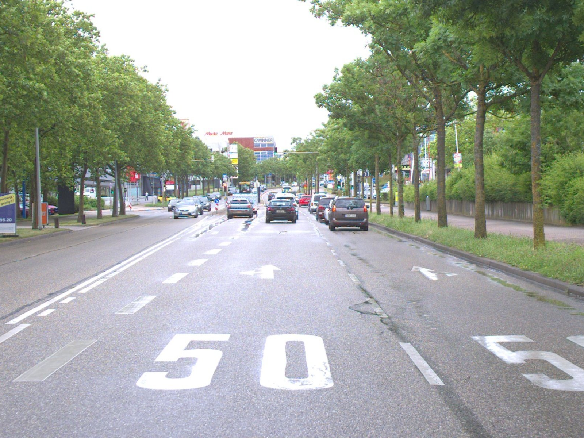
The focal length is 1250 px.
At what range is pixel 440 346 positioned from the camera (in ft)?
42.6

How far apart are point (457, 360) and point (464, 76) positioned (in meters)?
30.1

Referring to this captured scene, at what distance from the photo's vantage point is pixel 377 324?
14.9m

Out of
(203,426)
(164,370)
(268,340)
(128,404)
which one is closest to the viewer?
(203,426)

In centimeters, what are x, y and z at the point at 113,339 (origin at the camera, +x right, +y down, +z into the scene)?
(-189, 127, 1328)

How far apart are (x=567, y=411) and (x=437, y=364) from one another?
2583mm

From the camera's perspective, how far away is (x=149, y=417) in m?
8.68

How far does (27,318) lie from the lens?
15471 millimetres

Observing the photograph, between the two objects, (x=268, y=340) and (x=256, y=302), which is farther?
(x=256, y=302)

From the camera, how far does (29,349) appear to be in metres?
12.5

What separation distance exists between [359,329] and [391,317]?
1772 millimetres

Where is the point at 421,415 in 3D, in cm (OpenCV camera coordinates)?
(90, 136, 869)

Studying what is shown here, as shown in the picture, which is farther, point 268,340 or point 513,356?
point 268,340

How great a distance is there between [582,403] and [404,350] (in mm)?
3167

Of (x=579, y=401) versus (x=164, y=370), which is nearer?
(x=579, y=401)

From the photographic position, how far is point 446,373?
35.7ft

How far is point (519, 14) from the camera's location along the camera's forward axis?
16.5 meters

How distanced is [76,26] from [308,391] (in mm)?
51594

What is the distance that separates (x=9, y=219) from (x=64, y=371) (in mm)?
44399

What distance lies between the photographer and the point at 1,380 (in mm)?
10302

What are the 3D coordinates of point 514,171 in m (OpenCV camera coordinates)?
(11.29, -2.39, 63.40)

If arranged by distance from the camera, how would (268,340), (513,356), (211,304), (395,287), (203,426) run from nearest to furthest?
(203,426), (513,356), (268,340), (211,304), (395,287)

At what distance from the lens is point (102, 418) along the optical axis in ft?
28.0
